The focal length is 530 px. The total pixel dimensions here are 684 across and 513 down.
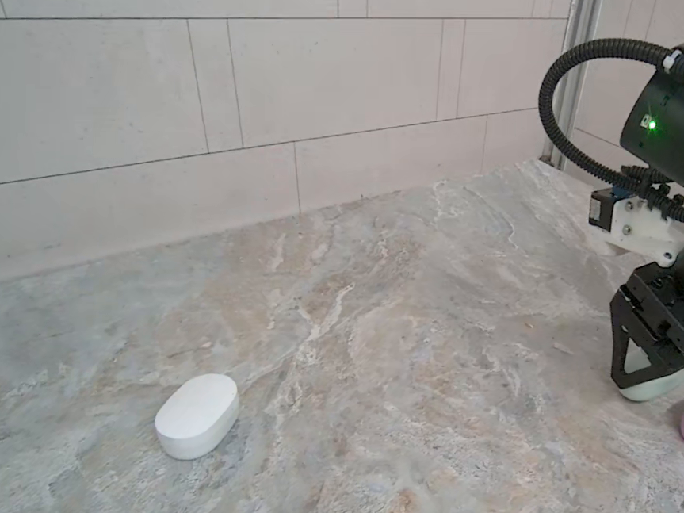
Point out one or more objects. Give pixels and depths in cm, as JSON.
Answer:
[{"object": "mint-green case", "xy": [651, 391], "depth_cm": 37.5}]

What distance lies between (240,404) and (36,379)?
0.142 meters

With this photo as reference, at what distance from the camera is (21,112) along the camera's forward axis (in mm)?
550

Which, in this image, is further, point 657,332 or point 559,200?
point 559,200

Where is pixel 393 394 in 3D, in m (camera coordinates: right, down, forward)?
(0.041, 0.099, 0.399)

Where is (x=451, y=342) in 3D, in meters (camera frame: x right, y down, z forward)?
(0.096, 0.071, 0.450)

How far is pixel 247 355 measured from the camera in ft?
1.453

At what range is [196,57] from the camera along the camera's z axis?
592 mm

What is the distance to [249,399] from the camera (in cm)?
40.3

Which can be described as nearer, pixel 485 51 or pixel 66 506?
pixel 66 506

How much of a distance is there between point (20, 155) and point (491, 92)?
56.2cm

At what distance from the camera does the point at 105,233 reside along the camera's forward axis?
62.3 centimetres

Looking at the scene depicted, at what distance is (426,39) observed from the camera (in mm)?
696

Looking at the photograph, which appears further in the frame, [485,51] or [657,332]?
[485,51]

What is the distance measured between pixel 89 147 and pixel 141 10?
0.421 ft

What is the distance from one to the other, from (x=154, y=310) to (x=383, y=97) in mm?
378

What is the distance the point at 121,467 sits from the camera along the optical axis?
0.361 m

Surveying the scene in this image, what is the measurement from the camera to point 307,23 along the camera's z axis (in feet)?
2.049
